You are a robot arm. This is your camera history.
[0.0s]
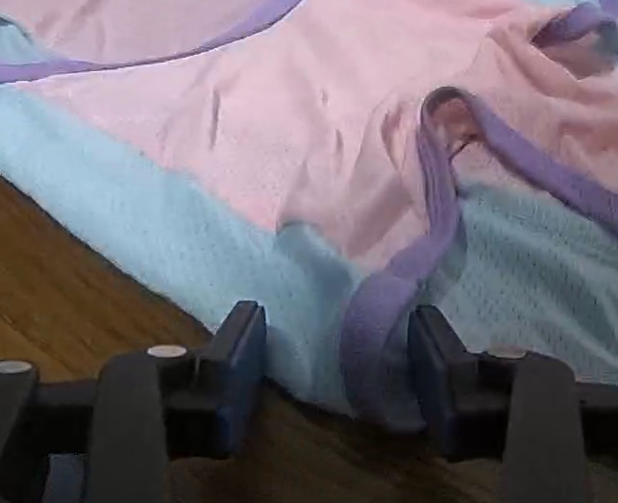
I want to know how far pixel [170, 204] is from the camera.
about 0.209 meters
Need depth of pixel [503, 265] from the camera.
about 0.193 meters
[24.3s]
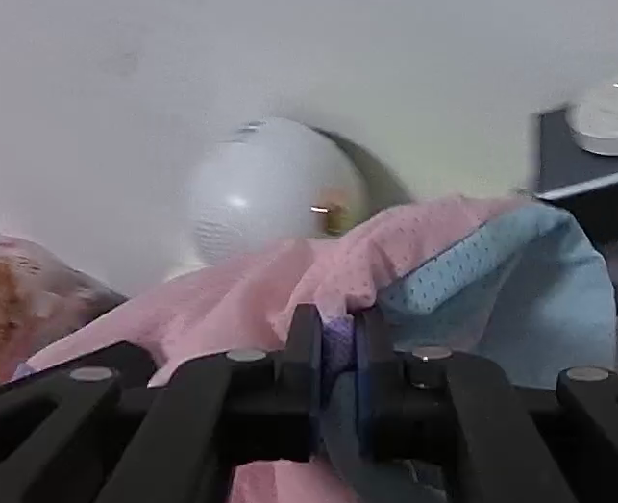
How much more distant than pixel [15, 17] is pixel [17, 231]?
about 0.178 meters
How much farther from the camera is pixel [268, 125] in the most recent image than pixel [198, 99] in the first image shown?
0.060 meters
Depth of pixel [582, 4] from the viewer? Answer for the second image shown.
about 0.240 meters
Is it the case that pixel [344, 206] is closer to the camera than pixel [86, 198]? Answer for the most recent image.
yes
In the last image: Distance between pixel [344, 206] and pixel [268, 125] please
about 0.049 meters
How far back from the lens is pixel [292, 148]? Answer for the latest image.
about 0.305 meters
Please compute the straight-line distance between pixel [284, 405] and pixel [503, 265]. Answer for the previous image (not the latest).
about 0.072 meters
